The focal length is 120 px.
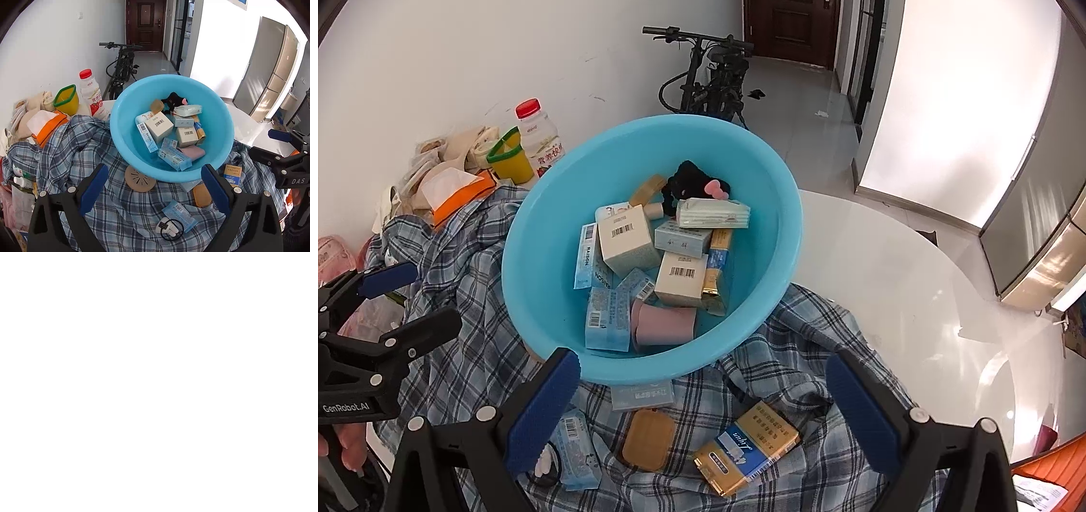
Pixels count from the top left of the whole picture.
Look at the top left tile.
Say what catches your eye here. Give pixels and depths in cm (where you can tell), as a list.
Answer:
- blue basin (126, 120): 29.5 cm
- bicycle (122, 66)
- red-capped milk bottle (91, 93): 32.8 cm
- blue packet (179, 215): 21.7 cm
- black hair tie (170, 228)
- round tan disc (140, 179): 26.9 cm

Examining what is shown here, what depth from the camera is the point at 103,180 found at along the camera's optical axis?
93mm

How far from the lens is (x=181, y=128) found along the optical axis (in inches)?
12.54

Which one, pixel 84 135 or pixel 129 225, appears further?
pixel 84 135

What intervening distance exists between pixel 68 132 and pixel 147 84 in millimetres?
264

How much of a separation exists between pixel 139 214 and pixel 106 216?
7.9 cm

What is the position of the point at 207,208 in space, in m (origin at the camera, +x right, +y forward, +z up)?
(0.133, 0.242, -0.196)

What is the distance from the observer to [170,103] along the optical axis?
357 mm

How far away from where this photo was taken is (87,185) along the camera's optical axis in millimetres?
69

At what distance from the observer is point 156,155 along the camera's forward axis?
303 mm

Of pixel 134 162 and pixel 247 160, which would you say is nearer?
pixel 134 162

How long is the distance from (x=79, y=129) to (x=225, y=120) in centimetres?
39.6

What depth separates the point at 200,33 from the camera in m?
0.893

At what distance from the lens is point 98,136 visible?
0.989 ft

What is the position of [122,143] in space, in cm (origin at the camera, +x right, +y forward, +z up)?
(-6.4, 22.8, -2.3)

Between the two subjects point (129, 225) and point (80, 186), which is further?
point (129, 225)

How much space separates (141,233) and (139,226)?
0.068 ft

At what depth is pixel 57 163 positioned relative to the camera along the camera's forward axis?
0.225 meters
